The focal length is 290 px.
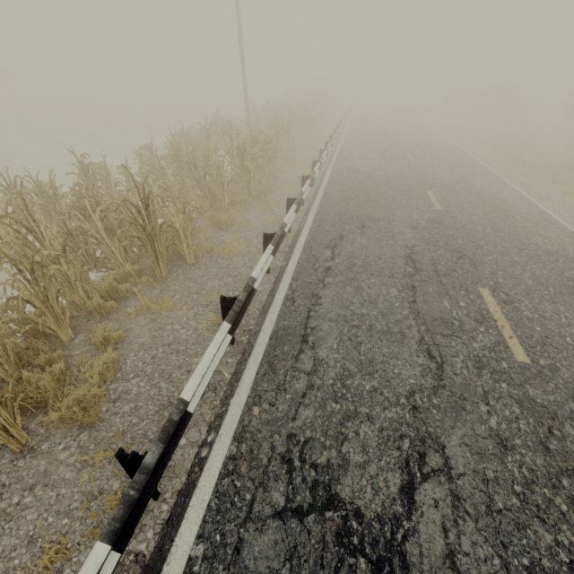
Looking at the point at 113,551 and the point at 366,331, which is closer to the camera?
the point at 113,551

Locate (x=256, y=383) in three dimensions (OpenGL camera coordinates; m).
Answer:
(-0.38, -1.23, -3.67)

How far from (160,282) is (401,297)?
450cm

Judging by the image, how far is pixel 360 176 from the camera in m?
11.3

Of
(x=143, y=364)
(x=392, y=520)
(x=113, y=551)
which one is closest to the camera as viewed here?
(x=113, y=551)

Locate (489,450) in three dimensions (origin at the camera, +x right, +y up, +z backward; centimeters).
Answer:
(212, -171, -300)

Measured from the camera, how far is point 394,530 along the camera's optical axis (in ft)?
8.07

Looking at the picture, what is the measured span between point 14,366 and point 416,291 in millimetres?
6120

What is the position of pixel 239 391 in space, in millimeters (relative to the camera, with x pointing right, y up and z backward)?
(-598, -1303, -3578)

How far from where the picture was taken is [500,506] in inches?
103

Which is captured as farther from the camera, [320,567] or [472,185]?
[472,185]

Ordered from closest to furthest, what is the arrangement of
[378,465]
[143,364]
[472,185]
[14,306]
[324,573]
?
[324,573]
[378,465]
[143,364]
[14,306]
[472,185]

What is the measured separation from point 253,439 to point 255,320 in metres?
2.01

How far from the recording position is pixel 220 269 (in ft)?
19.8

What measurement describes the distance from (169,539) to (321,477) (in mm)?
1418

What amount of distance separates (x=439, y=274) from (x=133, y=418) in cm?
566

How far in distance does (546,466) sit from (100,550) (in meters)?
3.93

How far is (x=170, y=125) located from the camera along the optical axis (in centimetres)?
2378

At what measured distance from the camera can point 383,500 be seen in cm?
264

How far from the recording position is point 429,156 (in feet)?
47.8

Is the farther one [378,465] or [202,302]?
[202,302]
